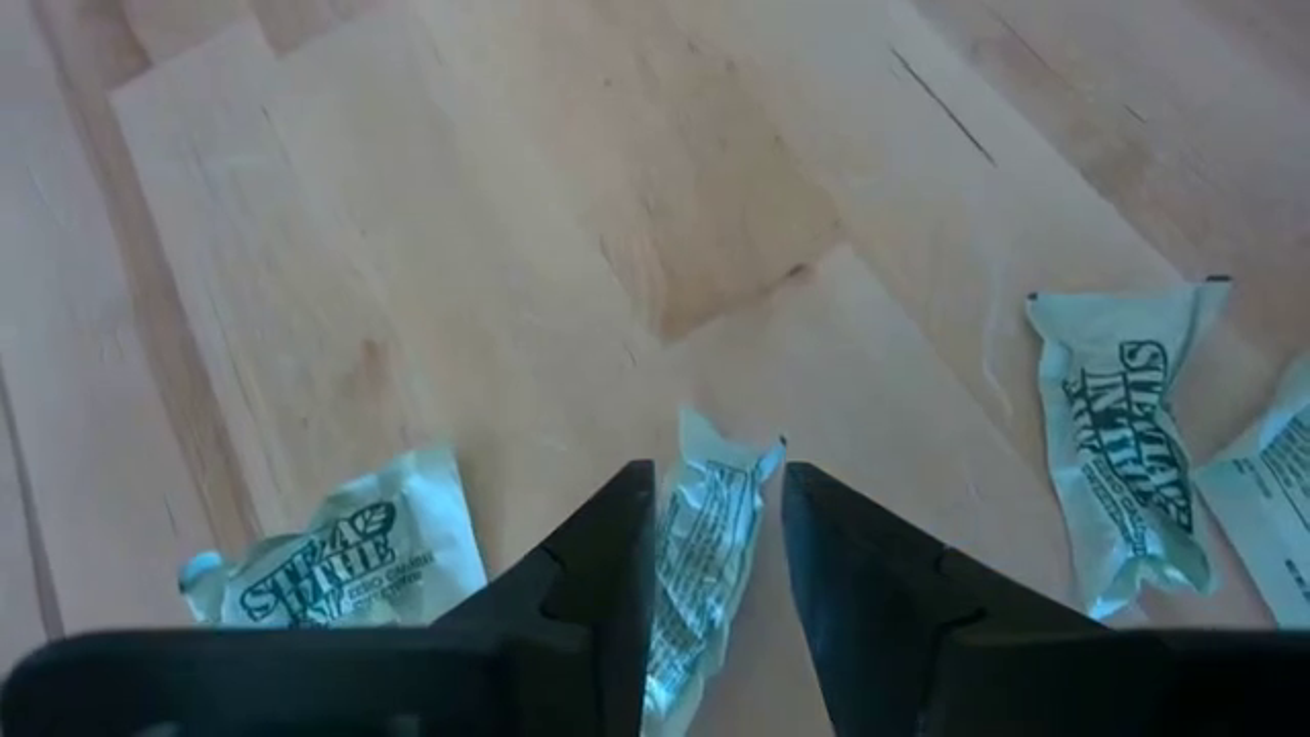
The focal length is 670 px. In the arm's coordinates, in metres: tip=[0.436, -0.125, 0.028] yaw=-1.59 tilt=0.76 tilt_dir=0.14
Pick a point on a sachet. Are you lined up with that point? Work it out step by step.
Sachet: pixel (703, 547)
Where the gripper would land if lowered straight down: (722, 490)
Error right in the image ~ -0.004 m
Error up in the image ~ -0.008 m
Image right, in the arm's axes = (cos(yaw), sin(yaw)) = (cos(-1.59), sin(-1.59)) = (-0.019, -1.000)
Image up, in the arm's axes = (-sin(yaw), cos(yaw)) = (1.000, -0.019)
Move = error right * image right + error up * image up = -0.004 * (-0.019, -1.000) + (-0.008) * (1.000, -0.019) = (-0.008, 0.004) m
Target = tip + move = (0.436, -0.125) + (-0.008, 0.004) = (0.428, -0.121) m
Distance to move = sqrt((-0.008)**2 + 0.004**2) = 0.009 m
Lined up (within 0.02 m)? 0.009 < 0.02, so yes
